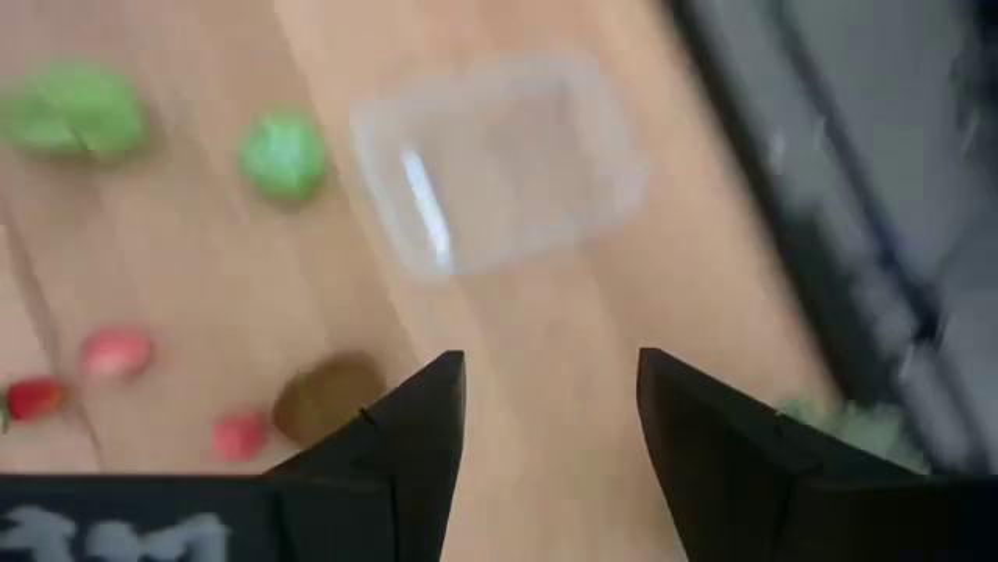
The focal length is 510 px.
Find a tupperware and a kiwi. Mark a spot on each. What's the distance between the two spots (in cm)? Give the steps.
Tupperware: pixel (499, 161), depth: about 36.9 cm
Kiwi: pixel (326, 395), depth: about 28.2 cm
Offset in the image plane: about 18.0 cm
Depth offset = 36.9 - 28.2 = 8.7 cm
Total distance = sqrt(offset in the image plane^2 + depth offset^2) = sqrt(18.0^2 + 8.7^2) = 20.0 cm
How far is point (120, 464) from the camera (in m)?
0.292
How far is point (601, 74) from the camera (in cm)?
39.8
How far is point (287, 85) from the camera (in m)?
0.343
